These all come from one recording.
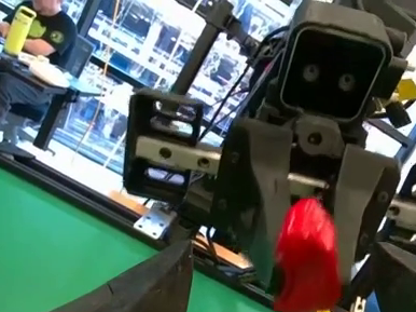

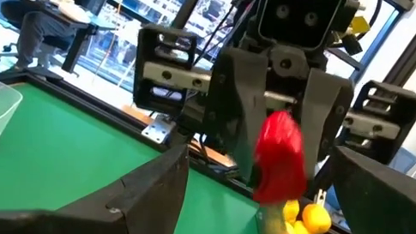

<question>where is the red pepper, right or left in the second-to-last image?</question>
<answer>right</answer>
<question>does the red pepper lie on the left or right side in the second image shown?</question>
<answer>right</answer>
